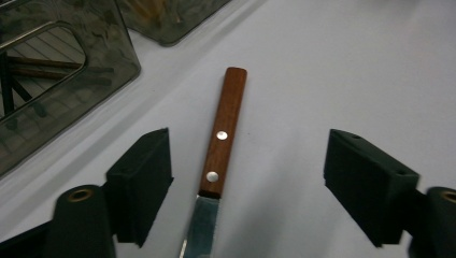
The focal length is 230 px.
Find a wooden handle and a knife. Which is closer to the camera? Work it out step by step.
Wooden handle: at (224, 130), depth ~ 14.6 cm
Knife: at (197, 246), depth ~ 11.4 cm
Depths: 11.4 < 14.6
Closer: knife
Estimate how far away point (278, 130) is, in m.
0.157
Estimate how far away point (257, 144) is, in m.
0.151
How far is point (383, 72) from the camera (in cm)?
18.9
